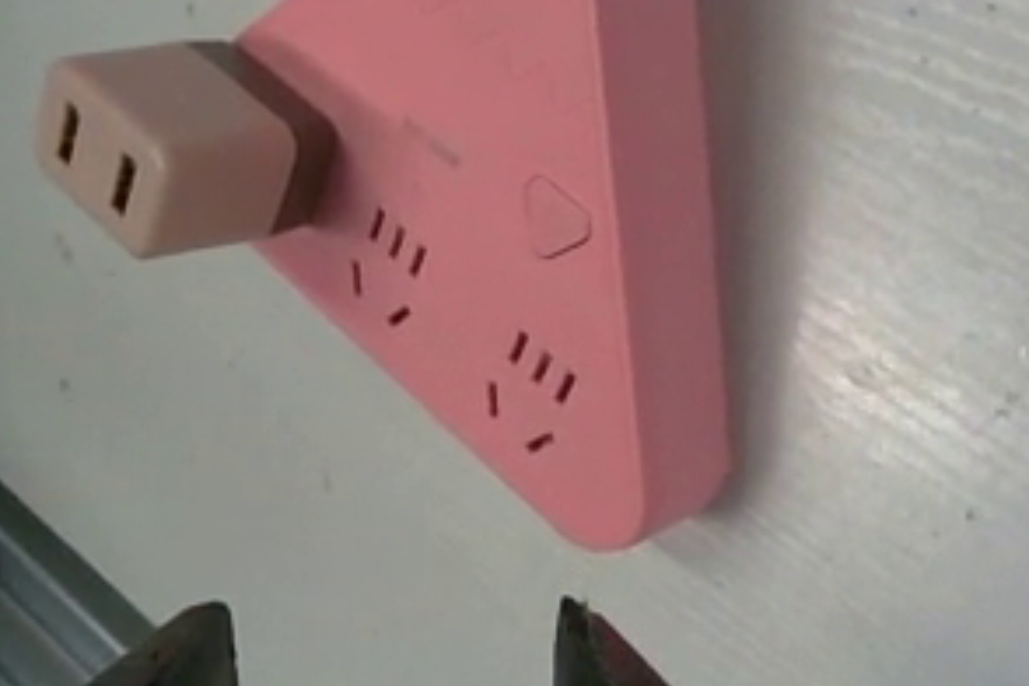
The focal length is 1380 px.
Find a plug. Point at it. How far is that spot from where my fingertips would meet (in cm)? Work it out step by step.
Where the fingertips would meet: at (386, 636), depth: about 14.9 cm
Plug: at (180, 141), depth: about 25.6 cm
Ahead = object depth - fingertip depth = 25.6 - 14.9 = 10.7 cm
Right of the fingertips: about -4.2 cm
Down from the fingertips: about -7.9 cm
Distance = sqrt(ahead^2 + right^2 + down^2) = sqrt(10.7^2 + (-4.2)^2 + (-7.9)^2) = 13.9 cm
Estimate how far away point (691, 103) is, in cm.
25.1
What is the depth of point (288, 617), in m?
0.37
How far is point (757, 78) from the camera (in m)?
0.26
